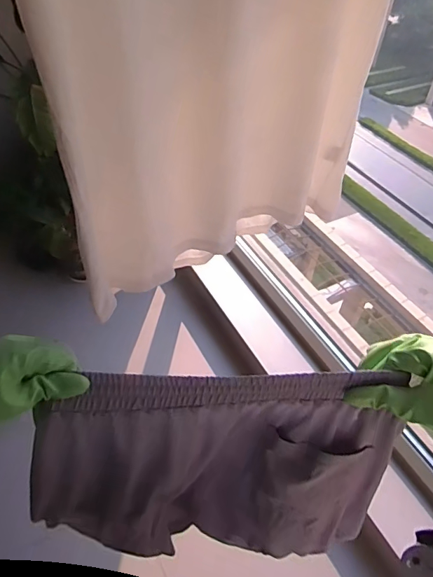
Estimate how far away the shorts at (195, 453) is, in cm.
54.1
